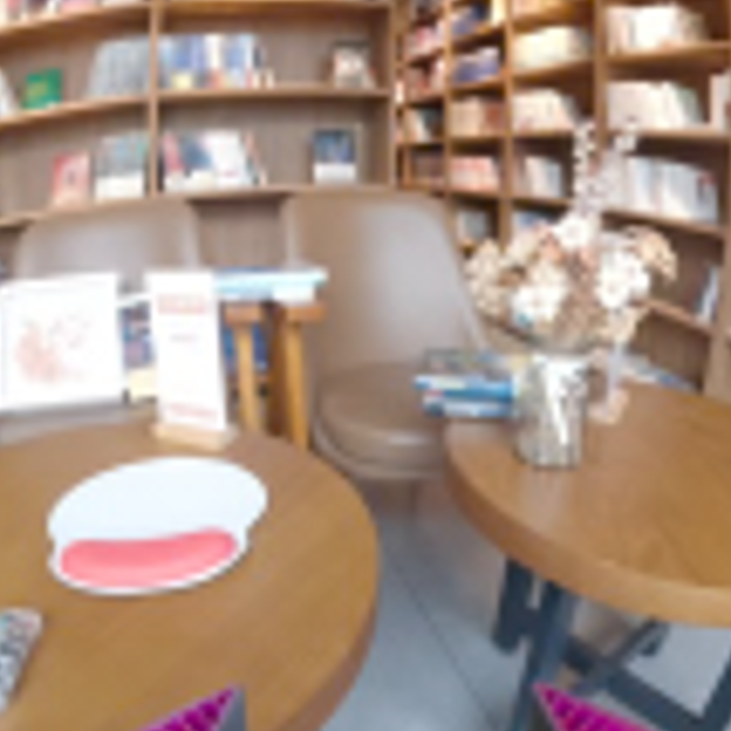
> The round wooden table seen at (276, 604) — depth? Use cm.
45 centimetres
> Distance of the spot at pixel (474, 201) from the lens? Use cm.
414 centimetres
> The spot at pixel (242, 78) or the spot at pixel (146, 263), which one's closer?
The spot at pixel (146, 263)
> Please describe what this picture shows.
The picture shows a seating area with rounded wooden tables and padded chairs in front of wooden shelves filled with books, with a flat white and pink item on the left table and a vase of flowers on the right table.
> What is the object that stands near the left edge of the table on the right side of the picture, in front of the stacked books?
It is a vase holding a bouquet of pale flowers.
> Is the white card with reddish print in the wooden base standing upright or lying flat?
The card is standing upright.
